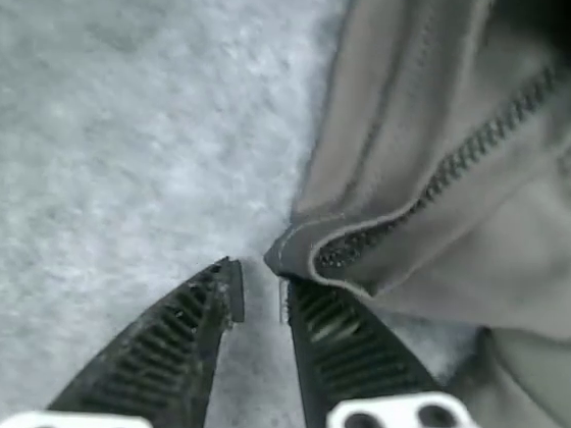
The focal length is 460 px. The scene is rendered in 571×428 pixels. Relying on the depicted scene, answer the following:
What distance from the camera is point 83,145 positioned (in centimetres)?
11.3

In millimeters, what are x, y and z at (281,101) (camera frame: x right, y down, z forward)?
(-1, -29, 118)

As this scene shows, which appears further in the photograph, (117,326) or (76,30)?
(117,326)

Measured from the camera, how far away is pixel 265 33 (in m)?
0.11

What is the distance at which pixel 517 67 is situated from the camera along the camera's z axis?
120mm

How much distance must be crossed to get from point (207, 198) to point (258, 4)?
49mm

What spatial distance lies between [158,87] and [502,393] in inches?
5.24

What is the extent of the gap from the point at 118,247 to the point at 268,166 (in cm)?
4.5

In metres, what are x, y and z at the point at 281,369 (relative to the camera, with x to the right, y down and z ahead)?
(-0.001, 0.047, 0.142)

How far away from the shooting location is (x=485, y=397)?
5.72 inches

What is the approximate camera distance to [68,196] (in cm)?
11.5

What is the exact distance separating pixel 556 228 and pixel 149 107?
113 mm

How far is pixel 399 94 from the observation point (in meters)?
0.12

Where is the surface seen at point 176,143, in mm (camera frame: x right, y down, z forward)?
(-28, -18, 116)

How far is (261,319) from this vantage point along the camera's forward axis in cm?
13.5

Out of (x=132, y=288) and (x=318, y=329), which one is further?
(x=132, y=288)

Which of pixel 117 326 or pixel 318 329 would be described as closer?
pixel 318 329

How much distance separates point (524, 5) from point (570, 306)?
8.3 centimetres

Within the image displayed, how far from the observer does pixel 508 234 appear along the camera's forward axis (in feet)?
0.42

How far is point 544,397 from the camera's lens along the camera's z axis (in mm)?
142

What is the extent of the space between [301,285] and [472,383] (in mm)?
71
